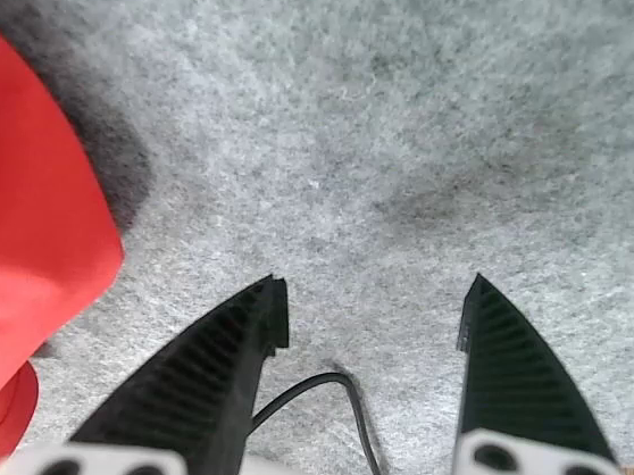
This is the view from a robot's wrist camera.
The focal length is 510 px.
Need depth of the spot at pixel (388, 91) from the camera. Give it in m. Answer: Roughly 0.123 m.
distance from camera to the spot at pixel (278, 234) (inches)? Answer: Roughly 6.0 in.
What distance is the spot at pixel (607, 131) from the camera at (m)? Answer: Roughly 0.125 m.
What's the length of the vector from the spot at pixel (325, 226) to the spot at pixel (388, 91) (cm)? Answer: Roughly 4.5 cm.
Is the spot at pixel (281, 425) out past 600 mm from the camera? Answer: No.
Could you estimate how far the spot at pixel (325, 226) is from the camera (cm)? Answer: Roughly 15.0 cm.
